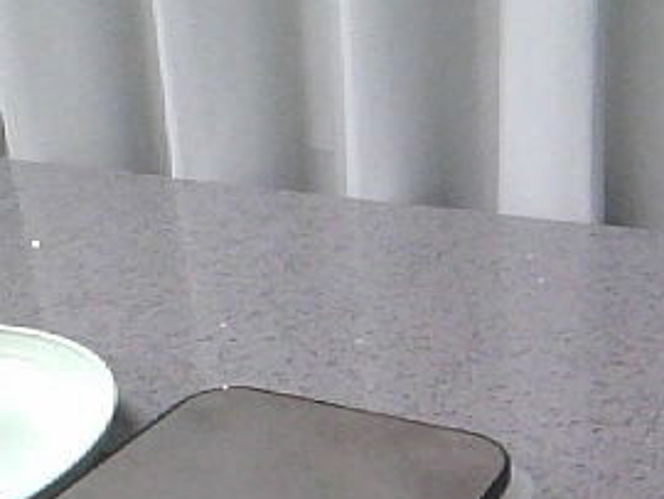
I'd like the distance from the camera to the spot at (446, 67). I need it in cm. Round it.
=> 78 centimeters
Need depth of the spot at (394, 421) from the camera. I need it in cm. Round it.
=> 44 centimeters
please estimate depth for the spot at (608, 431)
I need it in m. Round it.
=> 0.50 meters
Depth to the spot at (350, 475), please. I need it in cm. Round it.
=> 41 centimeters
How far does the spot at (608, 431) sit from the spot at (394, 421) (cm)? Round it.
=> 11 centimeters
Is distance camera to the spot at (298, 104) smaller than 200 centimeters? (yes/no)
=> yes
